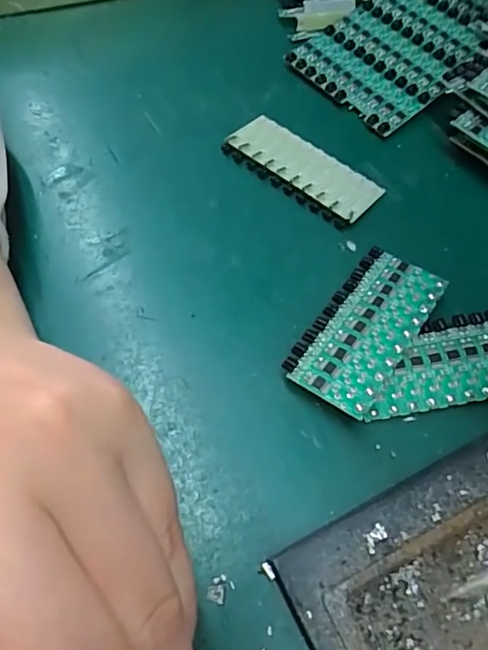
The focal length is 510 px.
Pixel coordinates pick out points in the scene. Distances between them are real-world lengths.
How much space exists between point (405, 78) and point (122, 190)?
0.173 metres

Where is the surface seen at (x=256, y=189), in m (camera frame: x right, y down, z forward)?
(0.006, -0.068, 0.257)

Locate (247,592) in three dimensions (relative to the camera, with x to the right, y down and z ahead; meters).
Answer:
(0.001, 0.088, 0.170)

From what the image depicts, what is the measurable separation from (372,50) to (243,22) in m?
0.090

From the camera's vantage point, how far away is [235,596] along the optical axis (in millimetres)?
170

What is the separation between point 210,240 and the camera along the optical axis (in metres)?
0.238

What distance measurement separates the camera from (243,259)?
23.4 cm

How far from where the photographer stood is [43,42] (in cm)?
31.5

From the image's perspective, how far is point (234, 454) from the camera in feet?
0.633

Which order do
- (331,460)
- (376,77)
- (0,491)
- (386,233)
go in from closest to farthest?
(0,491) → (331,460) → (386,233) → (376,77)

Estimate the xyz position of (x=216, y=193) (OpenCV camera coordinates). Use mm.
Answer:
(-14, -65, 253)

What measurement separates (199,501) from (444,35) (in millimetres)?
295

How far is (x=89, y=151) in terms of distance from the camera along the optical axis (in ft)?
0.865

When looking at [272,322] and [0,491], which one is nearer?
[0,491]

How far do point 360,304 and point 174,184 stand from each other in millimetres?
110

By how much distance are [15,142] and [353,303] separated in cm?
18.8

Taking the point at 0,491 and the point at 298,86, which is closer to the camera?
the point at 0,491

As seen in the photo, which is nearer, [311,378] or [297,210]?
[311,378]

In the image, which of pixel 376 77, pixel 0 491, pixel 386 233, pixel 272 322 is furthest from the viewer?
pixel 376 77

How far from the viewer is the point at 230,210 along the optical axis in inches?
9.80

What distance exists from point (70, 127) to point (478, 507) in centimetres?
25.7

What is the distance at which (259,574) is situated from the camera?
17.3 centimetres

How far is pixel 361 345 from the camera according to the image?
206mm
